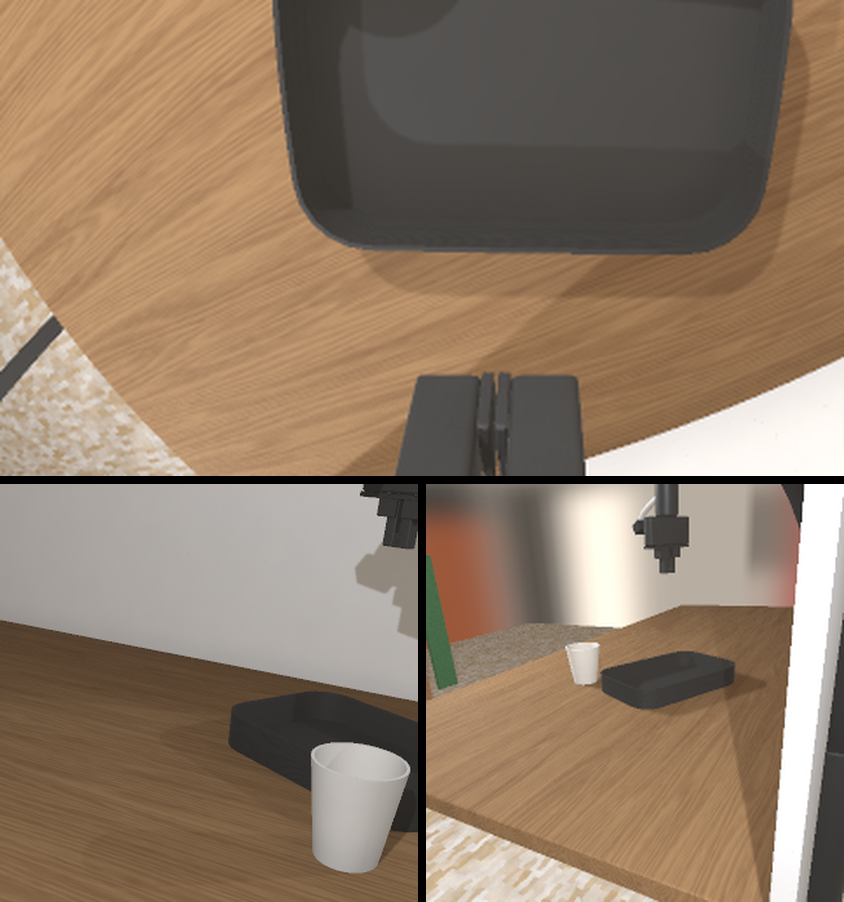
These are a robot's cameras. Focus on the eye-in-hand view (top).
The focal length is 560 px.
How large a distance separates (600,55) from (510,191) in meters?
0.109

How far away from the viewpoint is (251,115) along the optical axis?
0.385 m

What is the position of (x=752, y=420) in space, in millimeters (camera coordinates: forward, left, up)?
(411, -281, -165)

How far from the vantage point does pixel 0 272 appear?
5.888ft

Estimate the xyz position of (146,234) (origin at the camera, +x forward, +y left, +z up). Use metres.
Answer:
(0.456, 0.245, 0.001)

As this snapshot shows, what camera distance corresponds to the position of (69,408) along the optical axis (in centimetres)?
210.2

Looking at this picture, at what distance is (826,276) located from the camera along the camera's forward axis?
0.360 metres

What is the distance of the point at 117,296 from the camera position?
0.501m

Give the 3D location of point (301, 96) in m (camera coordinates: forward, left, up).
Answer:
(0.351, 0.080, 0.089)

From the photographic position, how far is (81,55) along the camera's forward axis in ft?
1.276

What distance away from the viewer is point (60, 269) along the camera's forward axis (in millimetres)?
504

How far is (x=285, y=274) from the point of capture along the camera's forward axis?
0.446m

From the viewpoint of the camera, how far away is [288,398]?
20.36 inches
